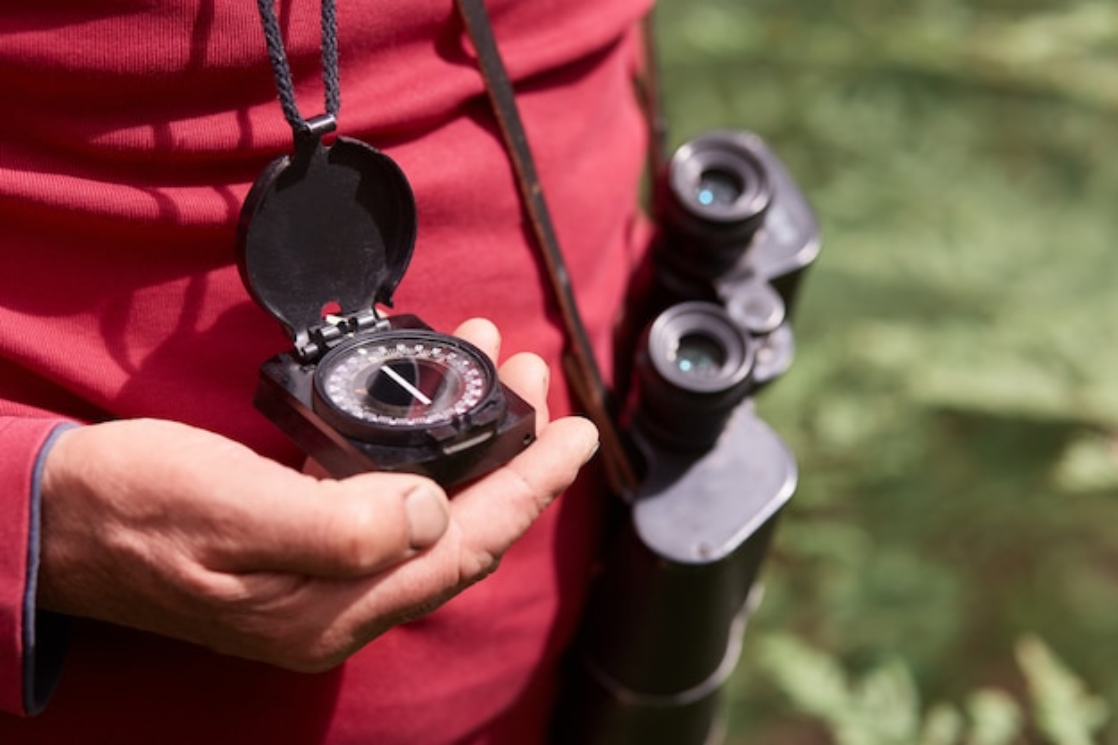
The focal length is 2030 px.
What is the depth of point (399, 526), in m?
0.52
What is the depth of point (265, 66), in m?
0.58
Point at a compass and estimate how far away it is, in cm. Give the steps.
Location: (356, 345)
Endpoints: (277, 159), (449, 485)
Size in the image = √((449 − 277)² + (485 − 159)²) = 369 px
Real size ≈ 10.5 cm
Distance from the camera = focal length × real size ÷ size in the image = 2030 × 10.5 ÷ 369 = 57.8 cm
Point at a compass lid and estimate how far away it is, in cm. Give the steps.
Location: (325, 233)
Endpoints: (266, 309), (386, 156)
Size in the image = √((386 − 266)² + (309 − 156)²) = 194 px
Real size ≈ 5.7 cm
Distance from the camera = focal length × real size ÷ size in the image = 2030 × 5.7 ÷ 194 = 59.6 cm
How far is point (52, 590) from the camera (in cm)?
56.1
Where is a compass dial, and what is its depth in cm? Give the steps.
Location: (402, 383)
Endpoints: (315, 392), (495, 374)
Size in the image = √((495 − 315)² + (392 − 374)²) = 181 px
Real size ≈ 5.1 cm
Distance from the camera = focal length × real size ÷ size in the image = 2030 × 5.1 ÷ 181 = 57.2 cm
